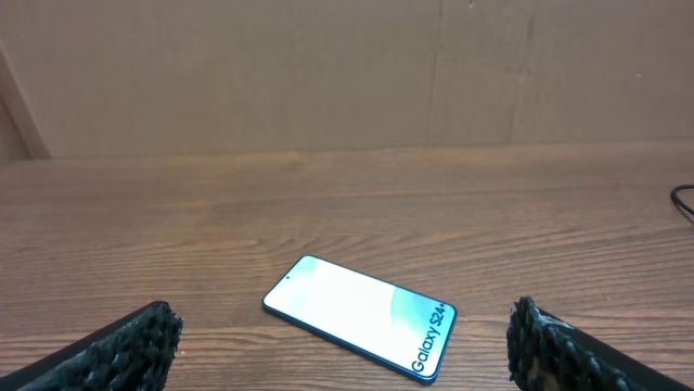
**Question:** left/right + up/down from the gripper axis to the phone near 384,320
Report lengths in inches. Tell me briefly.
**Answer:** Shift 1.2 inches right and 5.6 inches down.

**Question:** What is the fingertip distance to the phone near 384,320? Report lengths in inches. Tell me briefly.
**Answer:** roughly 7.9 inches

